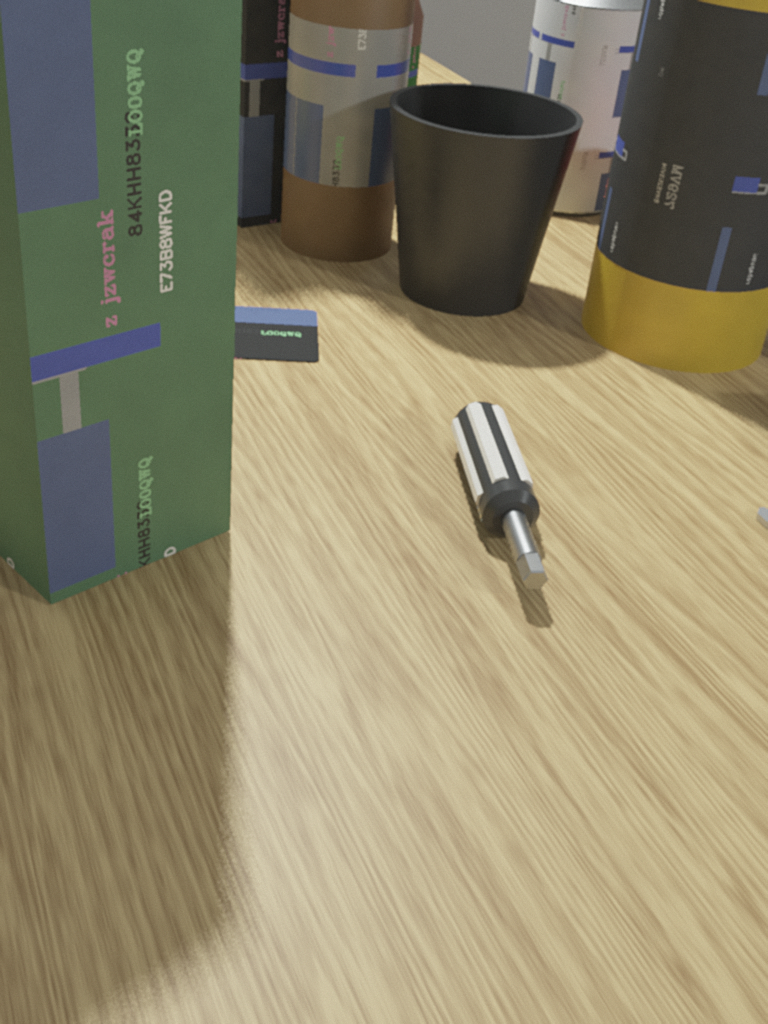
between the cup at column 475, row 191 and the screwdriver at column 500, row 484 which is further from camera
the cup
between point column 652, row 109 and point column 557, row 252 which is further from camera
point column 557, row 252
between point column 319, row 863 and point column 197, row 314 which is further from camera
point column 197, row 314
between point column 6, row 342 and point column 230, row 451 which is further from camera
point column 230, row 451
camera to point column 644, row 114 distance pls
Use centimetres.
about 50.0 cm
